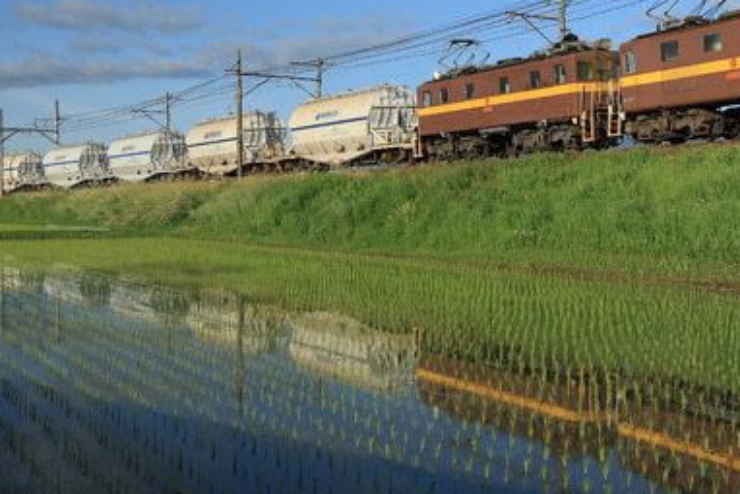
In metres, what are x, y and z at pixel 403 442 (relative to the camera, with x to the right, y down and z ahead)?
(0.34, 1.90, 8.15)

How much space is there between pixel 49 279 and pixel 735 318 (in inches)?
681

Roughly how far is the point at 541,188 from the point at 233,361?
16996 mm

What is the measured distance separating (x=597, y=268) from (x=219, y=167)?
3945cm

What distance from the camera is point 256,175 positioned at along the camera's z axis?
49235 mm

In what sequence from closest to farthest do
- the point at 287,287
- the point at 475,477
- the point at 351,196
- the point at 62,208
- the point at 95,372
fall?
the point at 475,477
the point at 95,372
the point at 287,287
the point at 351,196
the point at 62,208

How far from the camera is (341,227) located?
3286 cm

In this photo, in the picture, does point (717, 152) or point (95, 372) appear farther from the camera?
point (717, 152)

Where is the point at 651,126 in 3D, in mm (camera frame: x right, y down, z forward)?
(9682, -4123, 27930)

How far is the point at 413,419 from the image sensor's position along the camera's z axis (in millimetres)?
8957

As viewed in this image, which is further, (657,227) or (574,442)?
(657,227)

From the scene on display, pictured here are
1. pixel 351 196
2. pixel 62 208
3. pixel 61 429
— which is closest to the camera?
pixel 61 429

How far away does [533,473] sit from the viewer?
719 cm

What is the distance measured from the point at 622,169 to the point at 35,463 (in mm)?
20879

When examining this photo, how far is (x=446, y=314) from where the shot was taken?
15728mm

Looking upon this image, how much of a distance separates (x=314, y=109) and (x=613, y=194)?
2646 centimetres

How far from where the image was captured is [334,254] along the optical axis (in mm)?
28906

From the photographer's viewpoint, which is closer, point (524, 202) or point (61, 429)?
point (61, 429)

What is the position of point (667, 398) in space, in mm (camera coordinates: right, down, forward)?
(3394, 1723, 9358)

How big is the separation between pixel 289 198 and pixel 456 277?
18.0 meters

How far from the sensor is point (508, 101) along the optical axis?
32.6m

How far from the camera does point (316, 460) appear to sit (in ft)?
25.2

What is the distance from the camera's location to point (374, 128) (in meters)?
42.6
